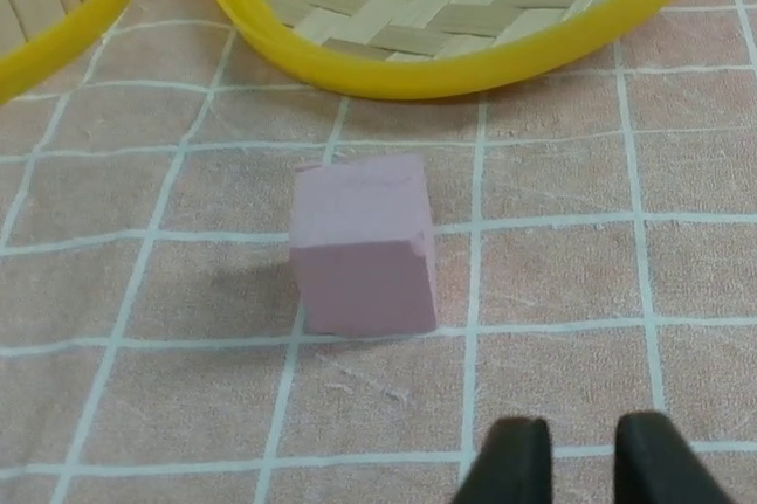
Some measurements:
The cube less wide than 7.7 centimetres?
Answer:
yes
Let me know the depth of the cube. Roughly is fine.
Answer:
25 centimetres
